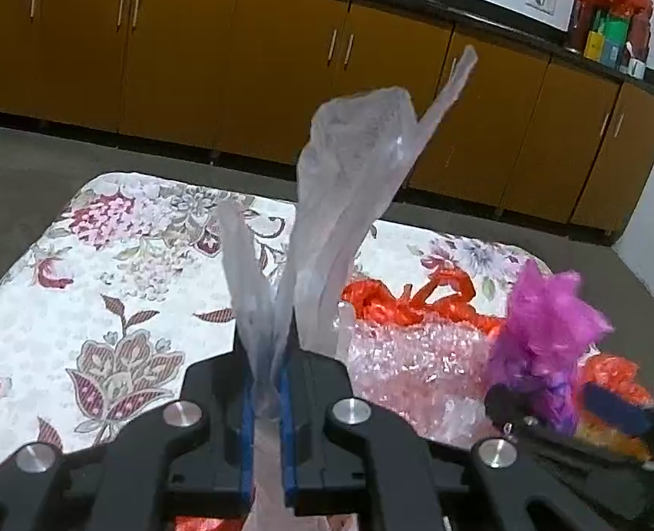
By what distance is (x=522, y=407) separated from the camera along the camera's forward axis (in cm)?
21.5

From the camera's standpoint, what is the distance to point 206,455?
0.247 ft

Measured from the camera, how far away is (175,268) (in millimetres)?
382

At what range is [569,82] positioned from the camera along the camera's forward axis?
155.5 cm

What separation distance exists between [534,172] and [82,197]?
175.9 centimetres

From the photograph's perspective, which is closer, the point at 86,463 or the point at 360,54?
the point at 86,463

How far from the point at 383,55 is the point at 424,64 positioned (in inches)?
5.91

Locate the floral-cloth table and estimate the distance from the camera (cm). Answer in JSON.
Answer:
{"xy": [53, 312], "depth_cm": 29.8}

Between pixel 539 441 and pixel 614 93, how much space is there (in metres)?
1.930

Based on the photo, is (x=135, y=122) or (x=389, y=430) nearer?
(x=389, y=430)

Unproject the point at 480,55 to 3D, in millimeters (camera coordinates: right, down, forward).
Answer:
(568, -724, 1503)

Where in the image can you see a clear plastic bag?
(337, 197)

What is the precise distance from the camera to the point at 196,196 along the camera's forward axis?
477 mm

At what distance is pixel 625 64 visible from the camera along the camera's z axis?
68.06 inches

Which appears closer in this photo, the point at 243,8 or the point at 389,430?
the point at 389,430

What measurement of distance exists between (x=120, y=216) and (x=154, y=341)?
16.6cm

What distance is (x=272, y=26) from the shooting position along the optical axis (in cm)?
142.0

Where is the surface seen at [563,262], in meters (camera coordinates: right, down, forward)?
(0.963, 0.011, 1.751)

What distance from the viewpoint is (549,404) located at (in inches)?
8.29
